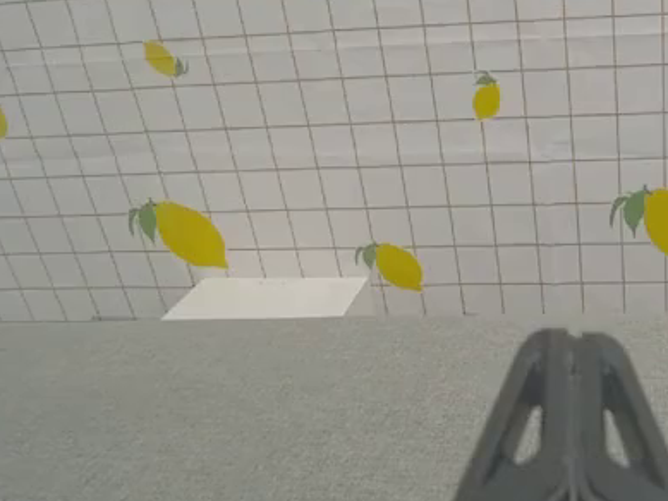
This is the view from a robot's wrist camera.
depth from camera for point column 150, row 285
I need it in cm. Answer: 117.6
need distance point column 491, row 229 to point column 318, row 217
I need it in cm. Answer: 21.0
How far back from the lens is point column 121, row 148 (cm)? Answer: 109.7
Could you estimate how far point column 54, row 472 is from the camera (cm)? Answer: 39.6
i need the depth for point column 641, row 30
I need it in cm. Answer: 81.8
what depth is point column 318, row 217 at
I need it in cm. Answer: 104.4
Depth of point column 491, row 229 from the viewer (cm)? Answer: 97.1
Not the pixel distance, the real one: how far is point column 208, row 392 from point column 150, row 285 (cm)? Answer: 75.8
